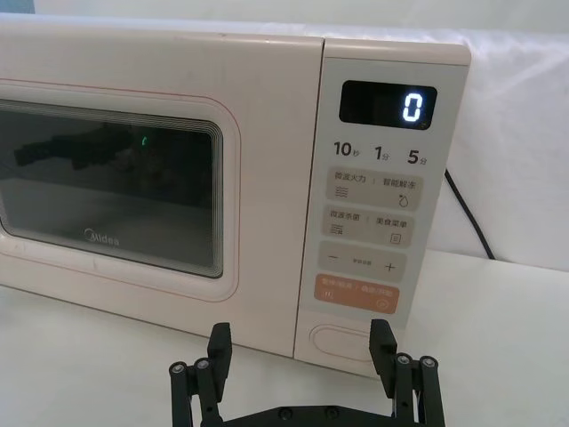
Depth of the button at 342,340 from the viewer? Maybe 26.9 cm.
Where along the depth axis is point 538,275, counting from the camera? Roughly 48.1 cm from the viewpoint.
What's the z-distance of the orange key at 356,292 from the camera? Close to 25.2 cm.
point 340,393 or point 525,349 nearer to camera Point 340,393 is closer.
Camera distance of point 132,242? It's about 30.0 cm away.
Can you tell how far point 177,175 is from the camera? Estimated at 26.4 cm.
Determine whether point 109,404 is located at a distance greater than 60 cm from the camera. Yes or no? no
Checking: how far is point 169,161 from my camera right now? That's 26.1 cm.
